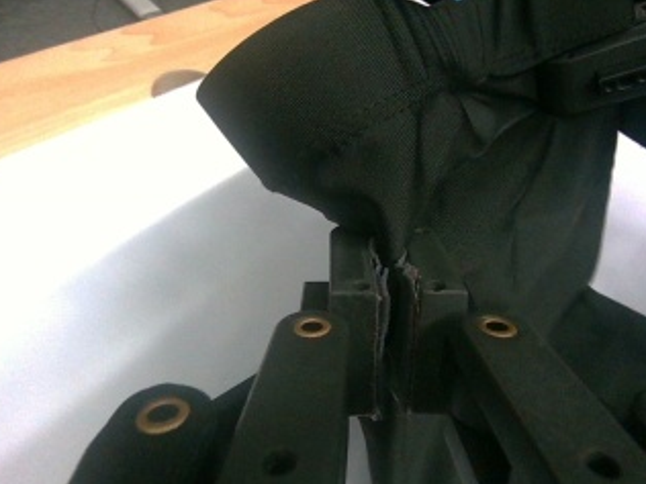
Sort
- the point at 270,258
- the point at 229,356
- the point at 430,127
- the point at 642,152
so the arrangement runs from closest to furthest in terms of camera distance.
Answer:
the point at 430,127
the point at 229,356
the point at 270,258
the point at 642,152

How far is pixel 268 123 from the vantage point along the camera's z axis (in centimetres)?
9.8

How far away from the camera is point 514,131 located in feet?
0.57

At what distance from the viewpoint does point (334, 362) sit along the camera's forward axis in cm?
6.5

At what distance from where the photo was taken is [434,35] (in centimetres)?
11.9

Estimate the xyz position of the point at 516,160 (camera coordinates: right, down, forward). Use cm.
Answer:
(7.9, -3.3, 17.8)

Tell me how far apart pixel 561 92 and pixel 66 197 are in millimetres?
229

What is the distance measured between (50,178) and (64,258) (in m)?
0.05

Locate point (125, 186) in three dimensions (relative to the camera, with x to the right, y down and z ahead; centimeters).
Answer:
(-10.3, -2.9, 23.6)

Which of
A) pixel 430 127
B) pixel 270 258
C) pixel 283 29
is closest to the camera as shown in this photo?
pixel 283 29

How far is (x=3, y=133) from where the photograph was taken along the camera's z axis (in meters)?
0.27

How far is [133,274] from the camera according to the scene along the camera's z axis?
0.21 meters

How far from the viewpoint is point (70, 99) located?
29.4 cm

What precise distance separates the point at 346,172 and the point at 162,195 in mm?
165

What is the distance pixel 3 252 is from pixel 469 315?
21.2 centimetres

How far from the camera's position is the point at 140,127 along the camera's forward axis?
0.858ft

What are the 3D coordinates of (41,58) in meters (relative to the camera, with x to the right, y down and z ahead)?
(-0.192, -0.126, 0.308)

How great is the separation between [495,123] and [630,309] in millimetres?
162

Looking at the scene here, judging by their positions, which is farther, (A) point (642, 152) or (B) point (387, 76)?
(A) point (642, 152)

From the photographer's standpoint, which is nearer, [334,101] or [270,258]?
[334,101]

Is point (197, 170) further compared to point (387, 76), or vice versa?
point (197, 170)

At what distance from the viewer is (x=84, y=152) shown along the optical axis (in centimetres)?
24.4

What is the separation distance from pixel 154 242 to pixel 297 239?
71mm
